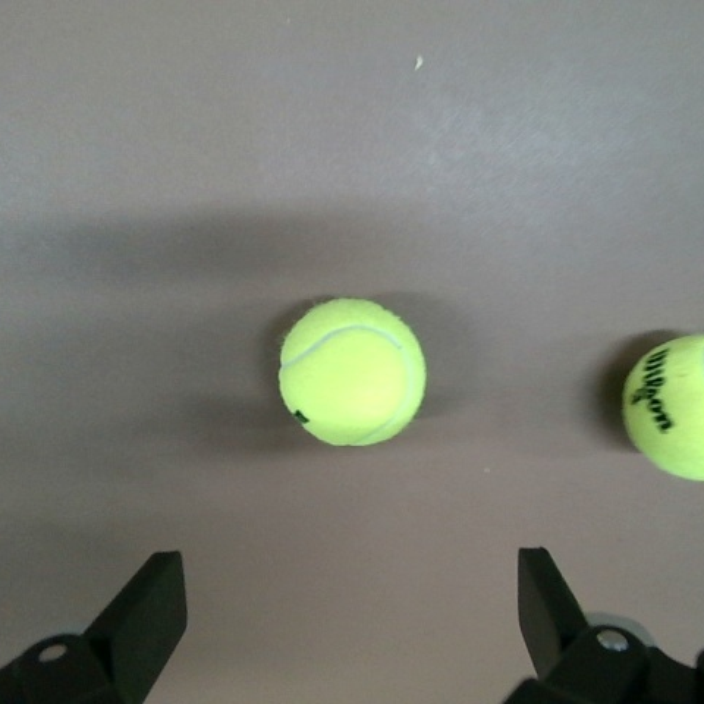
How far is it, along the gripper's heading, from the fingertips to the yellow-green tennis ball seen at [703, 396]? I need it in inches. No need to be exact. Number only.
3
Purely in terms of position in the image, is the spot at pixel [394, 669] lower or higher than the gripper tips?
lower
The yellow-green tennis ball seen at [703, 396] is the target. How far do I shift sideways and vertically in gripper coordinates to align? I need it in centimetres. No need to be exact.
15 right; 3 up
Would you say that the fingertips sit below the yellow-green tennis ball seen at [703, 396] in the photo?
yes
